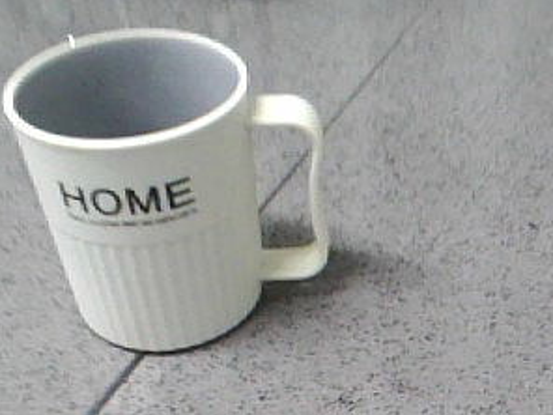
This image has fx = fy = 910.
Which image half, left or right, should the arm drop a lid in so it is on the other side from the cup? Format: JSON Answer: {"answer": "right"}
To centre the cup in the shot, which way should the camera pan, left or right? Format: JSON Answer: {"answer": "left"}
